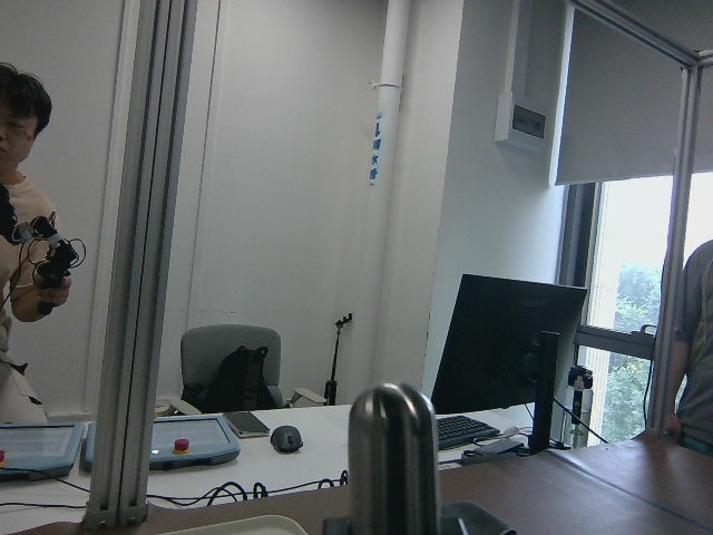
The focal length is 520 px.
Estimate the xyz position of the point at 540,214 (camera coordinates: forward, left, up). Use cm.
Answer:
(285.0, -101.0, 30.8)

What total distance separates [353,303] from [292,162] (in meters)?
0.851

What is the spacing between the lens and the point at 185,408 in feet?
5.908

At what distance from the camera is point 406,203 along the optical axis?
2.662m

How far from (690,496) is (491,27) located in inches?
89.81

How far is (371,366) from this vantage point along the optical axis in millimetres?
2791

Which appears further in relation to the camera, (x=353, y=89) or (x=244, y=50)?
(x=353, y=89)

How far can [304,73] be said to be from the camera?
279.0 cm

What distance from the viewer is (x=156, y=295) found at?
2.046ft

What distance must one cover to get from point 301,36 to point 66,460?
242.2 centimetres

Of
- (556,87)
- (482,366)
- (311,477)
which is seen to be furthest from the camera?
(556,87)

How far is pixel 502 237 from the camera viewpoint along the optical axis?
8.872 ft

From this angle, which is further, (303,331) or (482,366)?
(303,331)

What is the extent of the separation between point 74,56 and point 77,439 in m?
1.849

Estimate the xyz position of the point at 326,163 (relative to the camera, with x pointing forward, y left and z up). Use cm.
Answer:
(290.6, 16.9, 60.2)

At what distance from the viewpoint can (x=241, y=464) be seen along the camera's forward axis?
1094 millimetres

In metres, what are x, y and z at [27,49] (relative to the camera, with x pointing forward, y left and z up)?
(2.146, 1.375, 0.921)

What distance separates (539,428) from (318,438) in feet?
1.747

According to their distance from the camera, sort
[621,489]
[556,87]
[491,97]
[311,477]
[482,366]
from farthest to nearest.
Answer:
1. [556,87]
2. [491,97]
3. [482,366]
4. [311,477]
5. [621,489]

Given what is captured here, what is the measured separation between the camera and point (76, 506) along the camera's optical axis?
0.854 metres

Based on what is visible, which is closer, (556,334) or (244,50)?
(556,334)

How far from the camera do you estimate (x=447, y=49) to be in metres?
2.490

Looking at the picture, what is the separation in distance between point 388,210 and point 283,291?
723mm
